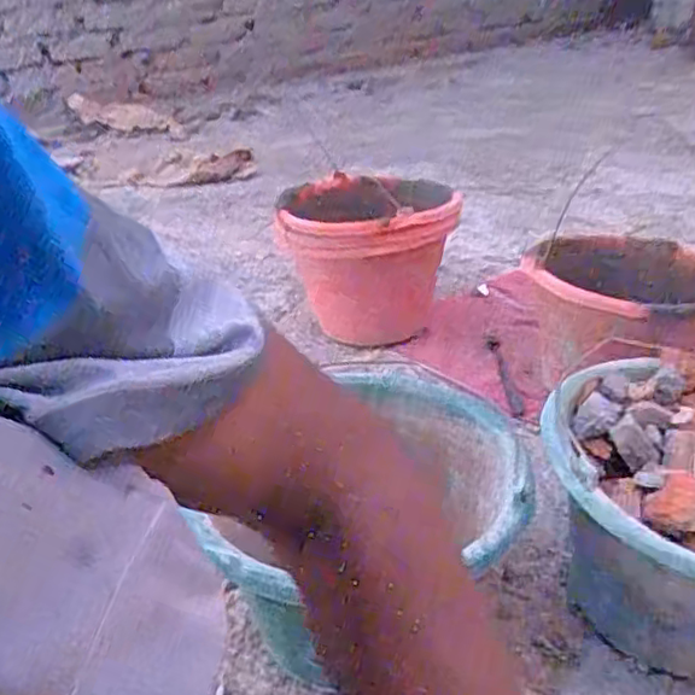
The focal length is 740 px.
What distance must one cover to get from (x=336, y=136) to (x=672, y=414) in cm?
145.9

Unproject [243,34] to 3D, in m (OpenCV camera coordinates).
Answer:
(-0.243, -0.728, 1.724)

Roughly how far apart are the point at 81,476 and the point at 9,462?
1.7 centimetres

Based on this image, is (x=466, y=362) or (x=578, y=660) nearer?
(x=578, y=660)

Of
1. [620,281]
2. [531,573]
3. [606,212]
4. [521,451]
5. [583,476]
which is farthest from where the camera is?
[606,212]

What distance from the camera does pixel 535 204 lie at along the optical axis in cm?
140.3

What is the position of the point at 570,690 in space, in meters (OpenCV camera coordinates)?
(0.174, 0.268, 0.579)

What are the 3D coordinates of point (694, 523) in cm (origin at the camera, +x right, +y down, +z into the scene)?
(23.6, 12.0, 50.5)

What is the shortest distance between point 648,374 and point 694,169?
96.2 centimetres

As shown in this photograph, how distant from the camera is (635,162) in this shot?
4.647 feet

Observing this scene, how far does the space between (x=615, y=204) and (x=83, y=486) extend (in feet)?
4.711

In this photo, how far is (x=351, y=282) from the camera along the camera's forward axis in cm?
91.7

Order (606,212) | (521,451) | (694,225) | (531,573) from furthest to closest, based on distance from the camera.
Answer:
(606,212), (694,225), (531,573), (521,451)

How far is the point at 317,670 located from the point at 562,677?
19.5cm

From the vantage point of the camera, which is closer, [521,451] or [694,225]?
[521,451]

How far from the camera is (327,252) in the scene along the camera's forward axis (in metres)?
0.900

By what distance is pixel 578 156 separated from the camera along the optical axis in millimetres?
1647

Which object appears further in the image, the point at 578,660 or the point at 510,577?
the point at 510,577

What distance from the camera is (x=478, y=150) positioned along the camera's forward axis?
181.2cm

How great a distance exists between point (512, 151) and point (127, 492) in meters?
1.697

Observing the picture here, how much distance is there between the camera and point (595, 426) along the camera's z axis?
595 mm

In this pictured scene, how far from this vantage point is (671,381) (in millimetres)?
627

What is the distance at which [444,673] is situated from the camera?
23.63 inches
